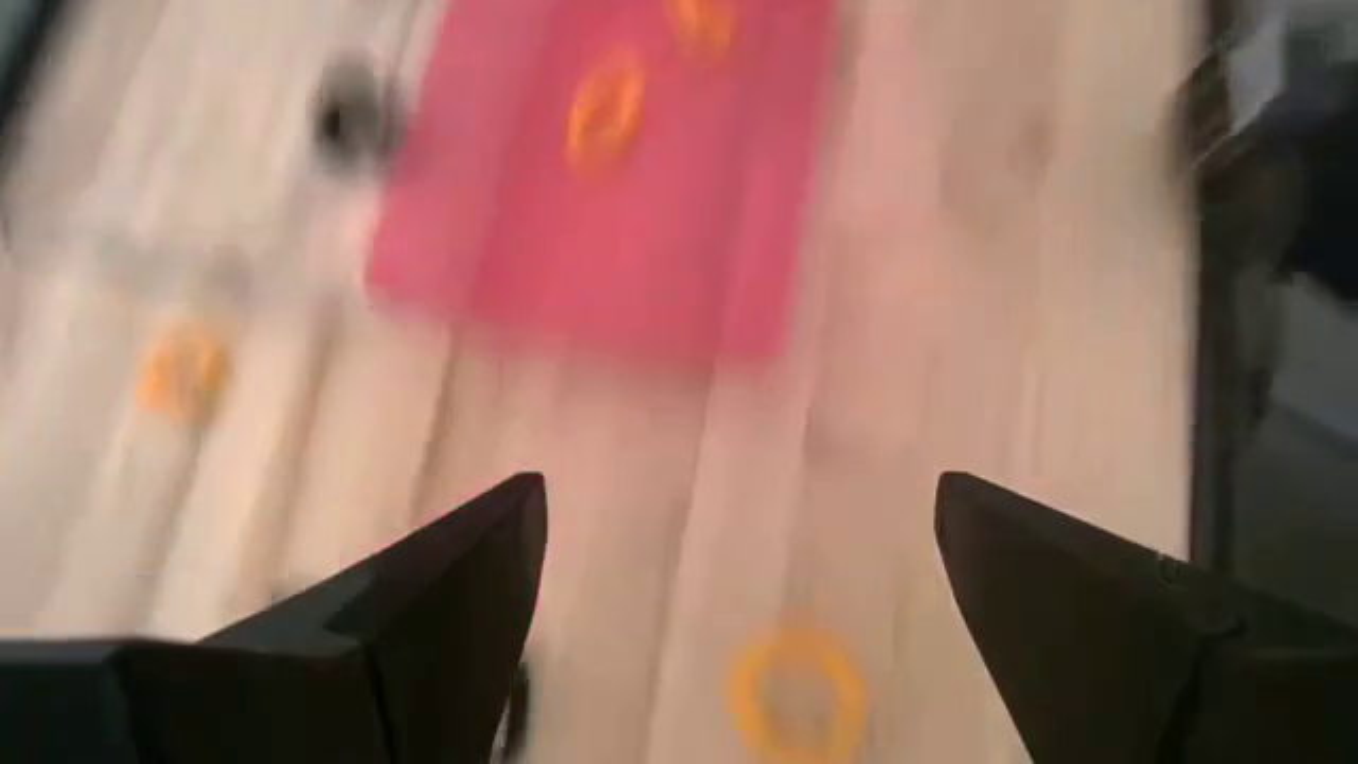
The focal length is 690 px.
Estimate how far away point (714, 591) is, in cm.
29.5
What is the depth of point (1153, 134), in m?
0.303
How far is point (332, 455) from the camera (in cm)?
34.9
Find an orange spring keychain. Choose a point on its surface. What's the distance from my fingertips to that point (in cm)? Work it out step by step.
Where the fingertips would meet: at (748, 509), depth ≈ 11.0 cm
Orange spring keychain: at (796, 690), depth ≈ 27.8 cm
Ahead = object depth - fingertip depth = 27.8 - 11.0 = 16.8 cm
Right of the fingertips ≈ 3.5 cm
Down from the fingertips ≈ 10.3 cm
Distance = √(ahead² + right² + down²) = √(16.8² + 3.5² + 10.3²) = 20.0 cm
